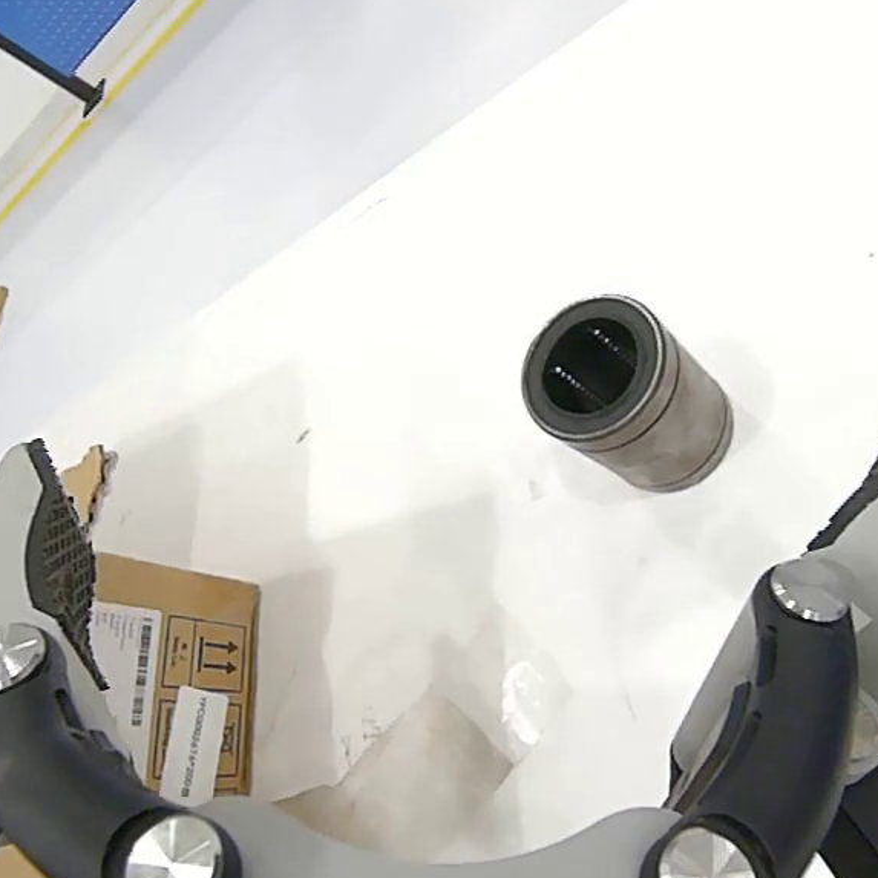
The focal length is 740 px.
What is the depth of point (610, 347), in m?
0.253
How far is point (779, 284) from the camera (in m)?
0.286
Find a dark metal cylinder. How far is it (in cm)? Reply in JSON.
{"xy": [655, 446], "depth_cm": 24.3}
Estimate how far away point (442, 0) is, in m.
1.698
